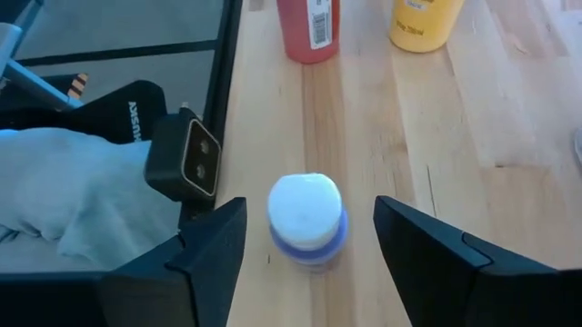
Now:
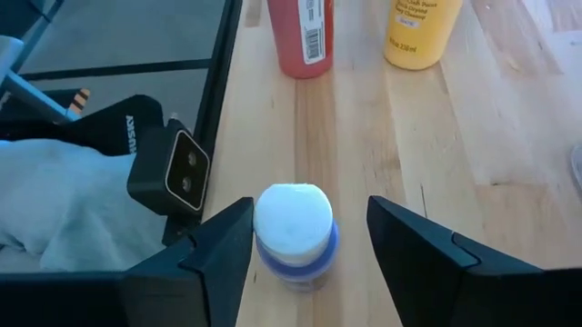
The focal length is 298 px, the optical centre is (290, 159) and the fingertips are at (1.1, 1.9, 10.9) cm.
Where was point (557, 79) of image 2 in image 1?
[563, 62]
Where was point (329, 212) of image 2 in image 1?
[338, 201]
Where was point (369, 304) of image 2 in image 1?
[378, 287]
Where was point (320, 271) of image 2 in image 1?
[331, 254]
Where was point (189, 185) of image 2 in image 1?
[203, 172]
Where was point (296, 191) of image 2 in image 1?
[306, 181]
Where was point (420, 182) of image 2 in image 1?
[427, 164]
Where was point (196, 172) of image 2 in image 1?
[209, 159]
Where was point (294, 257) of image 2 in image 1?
[305, 242]
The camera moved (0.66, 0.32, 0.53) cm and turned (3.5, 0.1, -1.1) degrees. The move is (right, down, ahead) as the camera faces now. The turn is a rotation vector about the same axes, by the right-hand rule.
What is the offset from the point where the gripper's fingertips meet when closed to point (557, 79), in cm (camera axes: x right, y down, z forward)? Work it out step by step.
Same point in image 1: (563, 62)
Lens distortion: small
With the camera's turn undone = (563, 62) rotated by (-3.5, -0.1, 1.1) degrees = (559, 87)
Parallax in y = 87 - 79 = 8 px, too small to triangulate
Depth by eye ≈ 22.7 cm
Right of the camera ≈ 20.7 cm
Down from the camera ≈ -6.2 cm
Offset = (right, down, depth) - fingertips = (20.7, -6.2, 22.7) - (1.1, 1.9, 10.9) = (19.6, -8.1, 11.8) cm
Between the fingers? no
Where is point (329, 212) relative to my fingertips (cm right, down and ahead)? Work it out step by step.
Same point in image 1: (338, 201)
Lens distortion: small
With the camera's turn undone = (338, 201) rotated by (-3.5, -0.1, 1.1) degrees = (337, 221)
Parallax in y = 221 - 212 = 9 px, too small to triangulate
Depth by eye ≈ 9.9 cm
Right of the camera = (x - centre x) × depth / focal length = (329 - 290) × 9.9 / 298 = 1.3 cm
Down from the camera = (y - centre y) × depth / focal length = (212 - 159) × 9.9 / 298 = 1.8 cm
Offset = (right, down, depth) - fingertips = (1.3, 1.8, 9.9) - (1.1, 1.9, 10.9) = (0.2, -0.1, -1.0) cm
Between the fingers? yes
